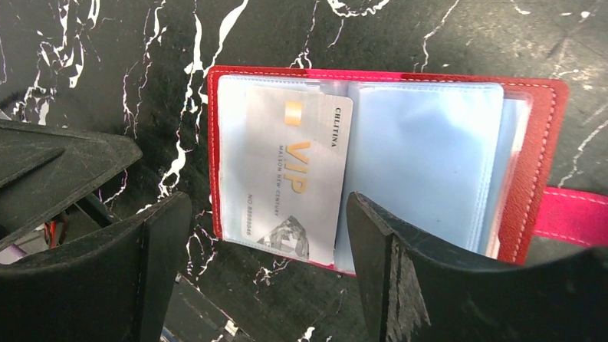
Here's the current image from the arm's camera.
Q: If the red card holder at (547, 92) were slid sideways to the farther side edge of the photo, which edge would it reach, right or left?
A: left
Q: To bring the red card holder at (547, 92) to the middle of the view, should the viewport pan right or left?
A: right
